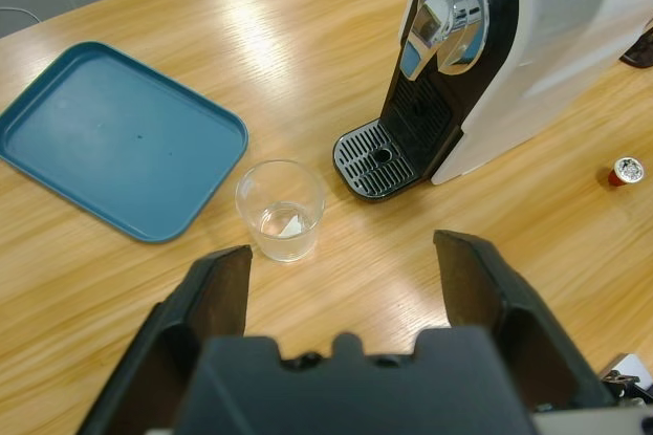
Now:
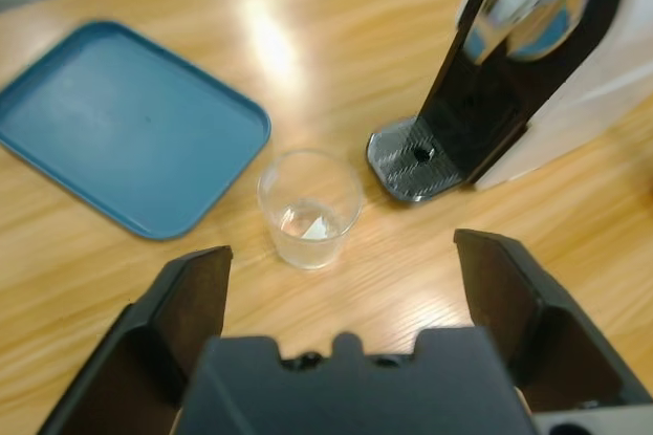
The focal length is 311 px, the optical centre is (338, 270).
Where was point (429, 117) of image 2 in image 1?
[387, 122]
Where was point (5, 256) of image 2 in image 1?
[23, 263]
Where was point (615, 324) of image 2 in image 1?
[561, 295]
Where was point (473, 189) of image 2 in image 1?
[430, 183]
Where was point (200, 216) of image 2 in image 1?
[190, 220]
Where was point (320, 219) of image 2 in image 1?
[296, 217]
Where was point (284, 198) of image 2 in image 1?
[260, 203]
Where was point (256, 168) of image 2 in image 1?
[237, 174]
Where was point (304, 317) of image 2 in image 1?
[284, 303]
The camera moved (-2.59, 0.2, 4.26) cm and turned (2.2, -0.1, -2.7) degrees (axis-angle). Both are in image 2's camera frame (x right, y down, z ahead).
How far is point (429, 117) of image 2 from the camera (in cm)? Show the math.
Same point in image 1: (387, 122)
Lens distortion: small
Without the rotation = (387, 122) rotated by (-2.2, 0.1, 2.7) degrees = (393, 139)
Disparity in x = 393 − 429 = -36 px
Pixels from centre = 393 − 338 = 55 px
Depth = (focal length × move right − pixels from centre × move ahead) ÷ disparity = (311 × (-2.59) − 55 × 4.26) ÷ (-36) = (-805.49 − 234.3) ÷ (-36) = -1039.79 ÷ (-36) = 28.9 cm
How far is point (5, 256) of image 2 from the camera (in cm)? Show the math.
Same point in image 1: (23, 263)
Lens distortion: too large to triangulate
Depth ≈ 25.1 cm
